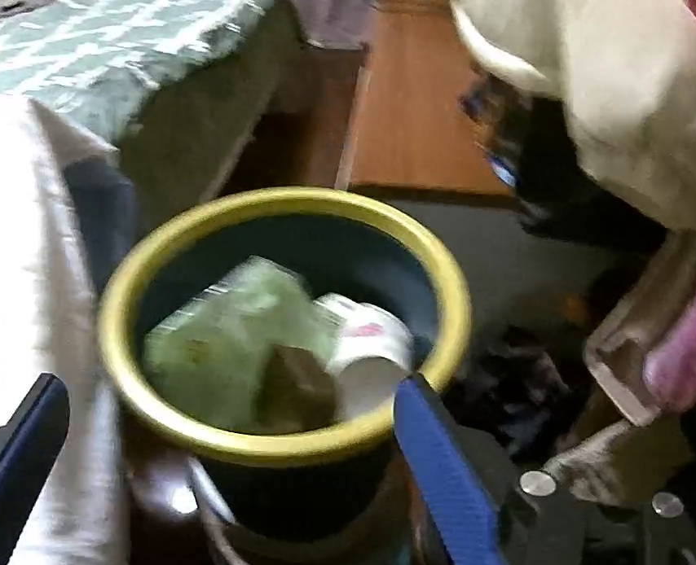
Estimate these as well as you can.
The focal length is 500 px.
What's the range from the camera to the point at (356, 48)? (in mm) Tell me briefly. -> Looks like 2776 millimetres.
i need the depth for the point at (182, 429)
(in mm) Tell me briefly. -> 240 millimetres or so.
camera to the point at (43, 214) distance pls
(in mm) Tell me briefly. -> Roughly 322 millimetres.
Measure how far the point at (356, 48) and the point at (398, 225) are from each other. (in mm) Tell me briefly. -> ~2755 millimetres
Depth ordering question: the point at (411, 184) in front of the point at (354, 256) relative to the camera? Yes or no? -> No.
What's nearer the camera in this picture, the point at (536, 493) or the point at (398, 225)? Tell me briefly. -> Going with the point at (536, 493).
Judging from the image, how far is the point at (182, 429) from the point at (354, 256)? (in mm) Tell me briefly. -> Straight line: 214 millimetres.
